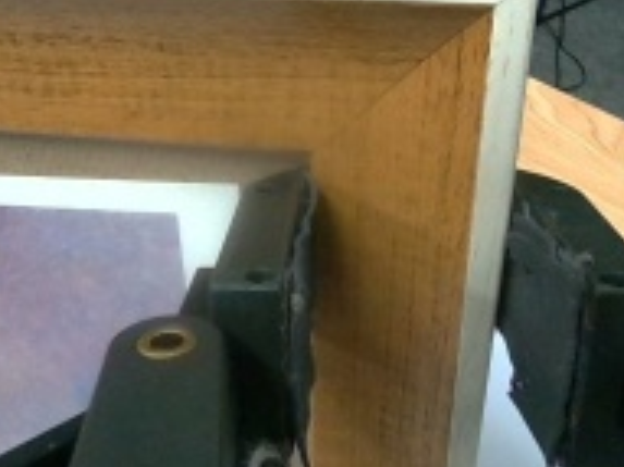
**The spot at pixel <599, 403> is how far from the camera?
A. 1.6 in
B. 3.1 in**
B. 3.1 in

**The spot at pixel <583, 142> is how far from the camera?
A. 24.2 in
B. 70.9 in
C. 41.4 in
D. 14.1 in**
D. 14.1 in

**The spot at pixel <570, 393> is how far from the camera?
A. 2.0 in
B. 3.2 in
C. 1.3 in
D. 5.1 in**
B. 3.2 in

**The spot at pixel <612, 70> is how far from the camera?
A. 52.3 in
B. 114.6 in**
A. 52.3 in

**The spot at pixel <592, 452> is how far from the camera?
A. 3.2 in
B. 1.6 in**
A. 3.2 in

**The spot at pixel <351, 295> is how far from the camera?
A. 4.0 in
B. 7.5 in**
A. 4.0 in

